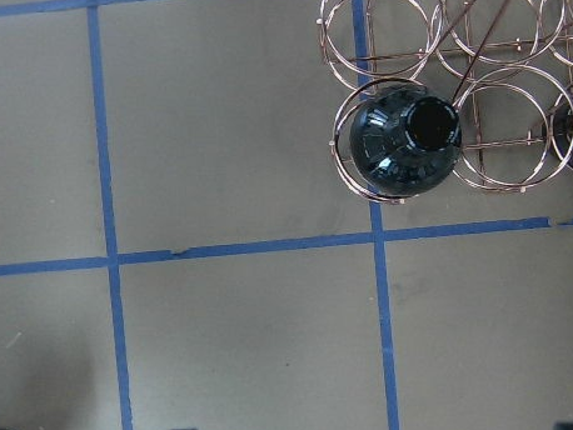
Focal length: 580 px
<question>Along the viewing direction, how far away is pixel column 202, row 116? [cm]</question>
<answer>54.0 cm</answer>
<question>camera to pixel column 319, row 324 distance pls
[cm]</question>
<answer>52.8 cm</answer>
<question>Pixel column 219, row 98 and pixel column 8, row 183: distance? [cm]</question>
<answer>21.3 cm</answer>
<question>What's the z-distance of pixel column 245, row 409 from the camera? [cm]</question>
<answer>53.6 cm</answer>
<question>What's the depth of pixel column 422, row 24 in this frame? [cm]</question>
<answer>51.9 cm</answer>
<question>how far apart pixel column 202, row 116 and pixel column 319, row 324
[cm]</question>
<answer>21.9 cm</answer>
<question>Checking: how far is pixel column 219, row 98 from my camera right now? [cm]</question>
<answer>53.9 cm</answer>
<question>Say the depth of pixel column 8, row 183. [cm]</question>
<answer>56.0 cm</answer>
